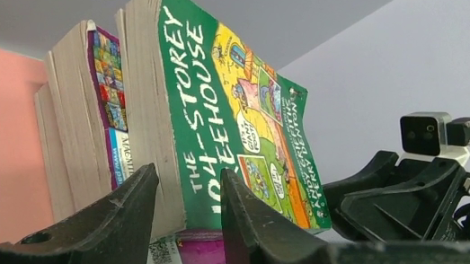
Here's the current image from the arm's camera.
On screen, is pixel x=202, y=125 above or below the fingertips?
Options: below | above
above
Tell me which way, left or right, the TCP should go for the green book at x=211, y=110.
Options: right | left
right
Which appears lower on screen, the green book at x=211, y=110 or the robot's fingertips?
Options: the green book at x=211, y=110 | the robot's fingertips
the robot's fingertips
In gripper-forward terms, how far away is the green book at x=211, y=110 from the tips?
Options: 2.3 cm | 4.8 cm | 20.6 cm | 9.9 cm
4.8 cm
